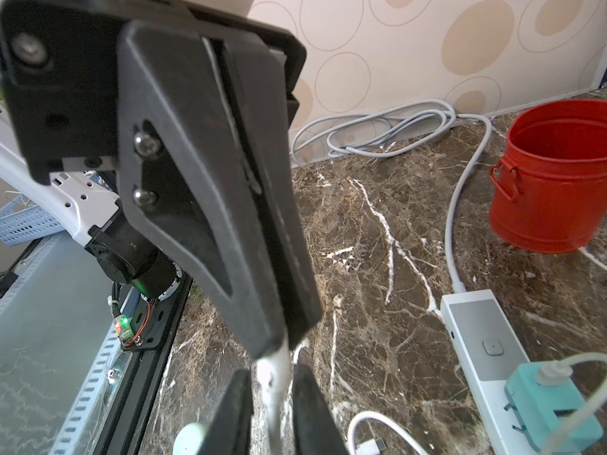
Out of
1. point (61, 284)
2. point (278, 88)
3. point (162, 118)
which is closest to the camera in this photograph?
point (162, 118)

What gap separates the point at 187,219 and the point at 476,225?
0.38m

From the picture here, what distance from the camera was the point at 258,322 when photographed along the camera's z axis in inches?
2.56

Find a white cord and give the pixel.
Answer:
(273, 409)

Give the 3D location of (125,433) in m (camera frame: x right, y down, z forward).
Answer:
(-0.210, 0.225, 0.308)

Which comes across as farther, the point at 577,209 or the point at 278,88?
the point at 577,209

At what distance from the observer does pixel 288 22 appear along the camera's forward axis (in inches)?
18.45

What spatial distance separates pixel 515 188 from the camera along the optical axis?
30.1cm

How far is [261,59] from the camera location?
84 mm

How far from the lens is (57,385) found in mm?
370

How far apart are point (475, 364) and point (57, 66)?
31.5 centimetres

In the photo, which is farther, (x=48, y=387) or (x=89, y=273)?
(x=89, y=273)

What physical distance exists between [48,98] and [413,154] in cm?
51.0

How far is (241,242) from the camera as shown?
6.4 cm

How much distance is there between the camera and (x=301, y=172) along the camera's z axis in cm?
55.7

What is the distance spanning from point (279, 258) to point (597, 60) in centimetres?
72.7

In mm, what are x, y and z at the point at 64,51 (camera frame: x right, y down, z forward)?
(-59, -41, 61)

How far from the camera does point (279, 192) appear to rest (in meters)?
0.07
